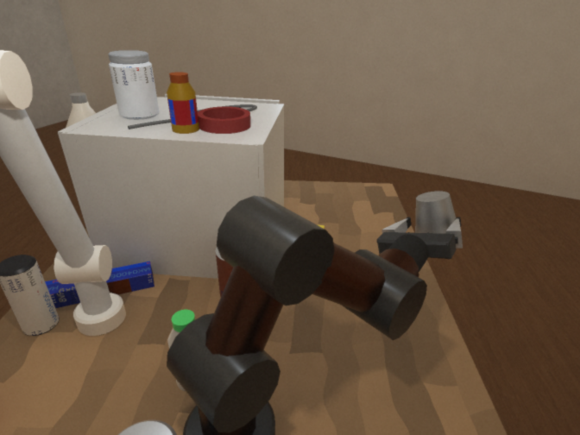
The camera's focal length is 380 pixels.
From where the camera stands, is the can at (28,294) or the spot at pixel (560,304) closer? The can at (28,294)
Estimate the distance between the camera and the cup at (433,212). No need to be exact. 688 mm
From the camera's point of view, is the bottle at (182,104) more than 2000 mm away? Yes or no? No
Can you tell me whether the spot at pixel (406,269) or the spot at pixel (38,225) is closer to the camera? The spot at pixel (406,269)
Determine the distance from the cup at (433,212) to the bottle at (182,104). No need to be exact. 482 mm
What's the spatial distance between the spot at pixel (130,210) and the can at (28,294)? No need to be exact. 207 mm
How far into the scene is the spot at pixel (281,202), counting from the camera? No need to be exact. 972 mm
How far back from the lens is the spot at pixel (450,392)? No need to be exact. 570 mm
